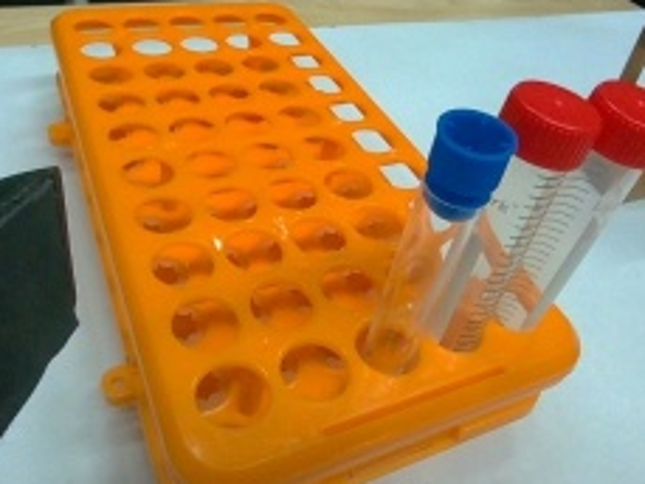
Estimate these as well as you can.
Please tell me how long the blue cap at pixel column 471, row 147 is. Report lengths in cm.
approx. 2.3 cm

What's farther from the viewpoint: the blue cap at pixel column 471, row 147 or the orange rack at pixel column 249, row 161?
the orange rack

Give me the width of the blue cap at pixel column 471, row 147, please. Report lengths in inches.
approx. 0.6 in

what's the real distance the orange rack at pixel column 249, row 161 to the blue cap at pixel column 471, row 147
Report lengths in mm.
approx. 114 mm

